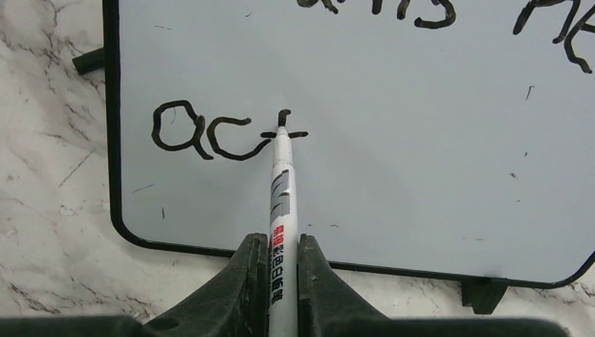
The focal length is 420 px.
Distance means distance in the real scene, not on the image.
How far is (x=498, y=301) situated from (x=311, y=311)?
0.772 feet

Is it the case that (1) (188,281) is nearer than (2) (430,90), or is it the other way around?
(2) (430,90)

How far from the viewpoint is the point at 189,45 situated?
17.2cm

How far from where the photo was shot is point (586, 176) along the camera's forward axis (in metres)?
0.222

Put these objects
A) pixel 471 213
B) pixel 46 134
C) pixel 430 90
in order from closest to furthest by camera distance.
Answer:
pixel 430 90 → pixel 471 213 → pixel 46 134

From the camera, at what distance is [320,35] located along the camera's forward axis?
172 mm

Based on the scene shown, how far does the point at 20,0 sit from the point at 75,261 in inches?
7.31

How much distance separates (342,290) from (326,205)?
12.9 cm

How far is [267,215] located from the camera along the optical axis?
0.737 feet

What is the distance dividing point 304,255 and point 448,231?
0.480ft

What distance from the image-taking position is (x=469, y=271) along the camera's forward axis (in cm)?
25.7

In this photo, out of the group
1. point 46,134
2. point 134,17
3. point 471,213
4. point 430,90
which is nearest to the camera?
point 134,17

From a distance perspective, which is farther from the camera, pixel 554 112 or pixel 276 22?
pixel 554 112

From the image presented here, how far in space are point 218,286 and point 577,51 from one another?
18.7cm

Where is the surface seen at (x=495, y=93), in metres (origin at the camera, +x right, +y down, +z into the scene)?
(0.091, -0.034, 0.190)

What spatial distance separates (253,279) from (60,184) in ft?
0.659

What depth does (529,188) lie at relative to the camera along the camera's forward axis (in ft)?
0.732

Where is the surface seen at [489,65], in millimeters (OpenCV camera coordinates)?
(84, -45, 183)

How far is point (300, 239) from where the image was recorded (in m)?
0.135

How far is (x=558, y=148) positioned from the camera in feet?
0.690

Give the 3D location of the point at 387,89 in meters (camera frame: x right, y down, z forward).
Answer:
(0.040, -0.035, 0.185)

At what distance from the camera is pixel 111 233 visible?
247 mm

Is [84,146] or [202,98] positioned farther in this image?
[84,146]
